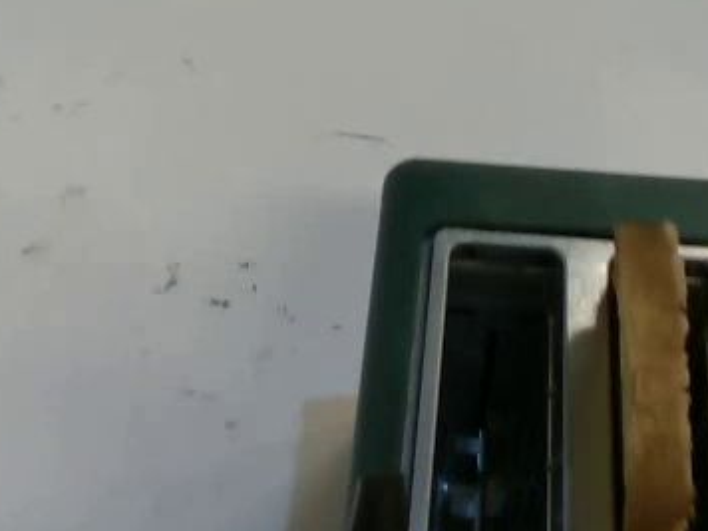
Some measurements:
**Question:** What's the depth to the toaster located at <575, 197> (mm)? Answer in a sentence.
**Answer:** The distance from the camera to the toaster located at <575, 197> is 372 mm.

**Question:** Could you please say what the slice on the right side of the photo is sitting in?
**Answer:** A toaster slot

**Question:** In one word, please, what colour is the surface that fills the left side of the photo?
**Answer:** White

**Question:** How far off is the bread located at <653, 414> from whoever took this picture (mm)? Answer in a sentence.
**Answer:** Along the camera's viewing axis, the bread located at <653, 414> is 267 mm out.

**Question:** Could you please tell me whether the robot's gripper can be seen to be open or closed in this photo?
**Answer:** It can't be clearly seen

